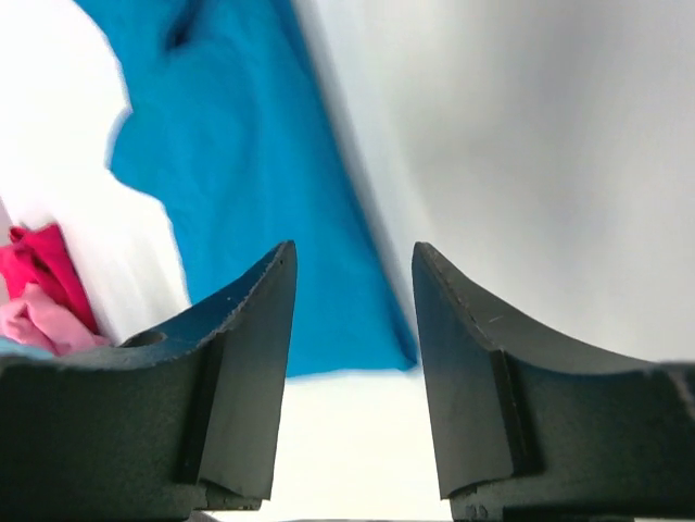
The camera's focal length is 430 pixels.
Input: How far away from the viewer does the point at x=457, y=344 sit?
Options: 9.1 centimetres | 19.6 centimetres | 4.3 centimetres | 2.0 centimetres
Output: 9.1 centimetres
Input: what is distance between the point at x=76, y=107 and the point at x=272, y=338
Options: 21.5 centimetres | 41.0 centimetres
Output: 41.0 centimetres
Input: What's the range from the camera to the point at x=304, y=128?
Options: 21.7 centimetres | 41.1 centimetres | 6.0 centimetres | 11.5 centimetres
Output: 21.7 centimetres
Input: What's the distance from my viewpoint to the point at x=127, y=231?
Options: 63.2 centimetres | 160.4 centimetres | 39.7 centimetres | 100.7 centimetres
Output: 39.7 centimetres
Input: Okay, the point at x=380, y=483 versus the point at x=76, y=107: which one's closer to the camera?
Options: the point at x=76, y=107 | the point at x=380, y=483
Output: the point at x=380, y=483
Input: How do the point at x=272, y=338 and the point at x=377, y=443 compare, which is closer to the camera?
Options: the point at x=272, y=338 | the point at x=377, y=443
Output: the point at x=272, y=338
